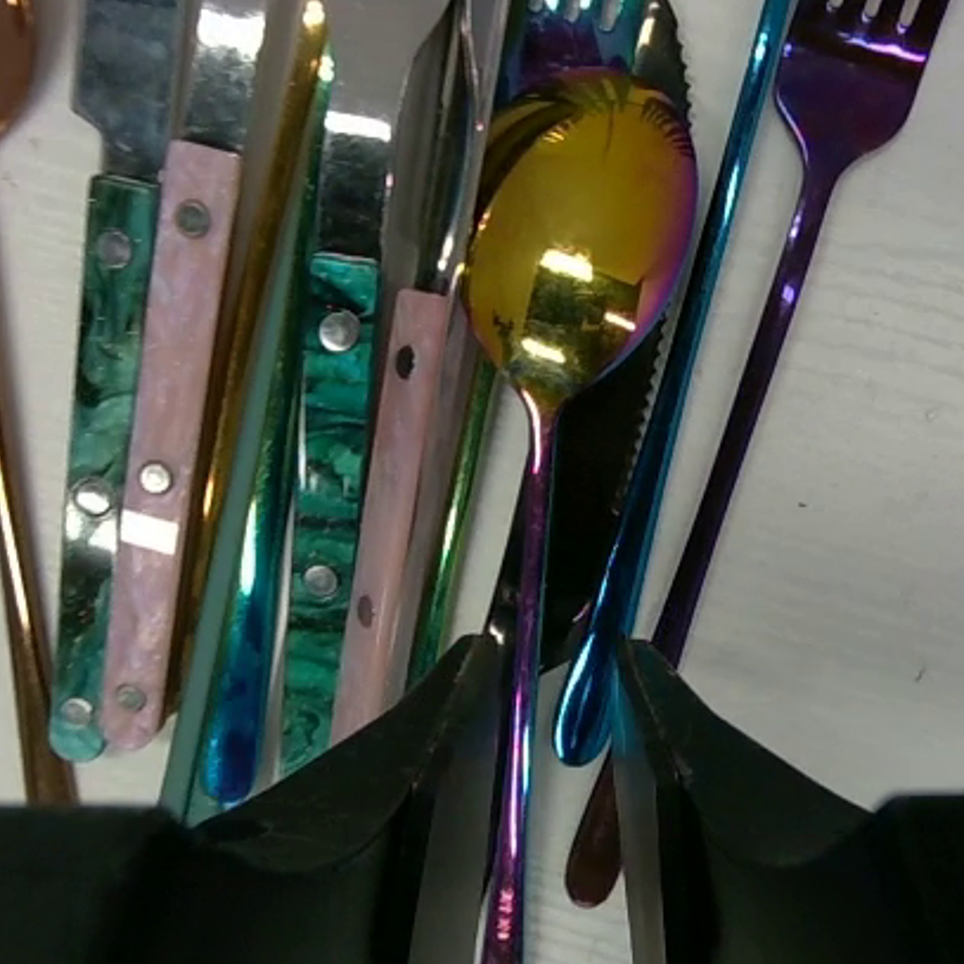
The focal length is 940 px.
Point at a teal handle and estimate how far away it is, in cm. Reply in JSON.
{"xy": [124, 209], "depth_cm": 16.2}
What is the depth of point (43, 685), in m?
0.192
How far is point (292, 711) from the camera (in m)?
0.183
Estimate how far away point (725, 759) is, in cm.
9.2
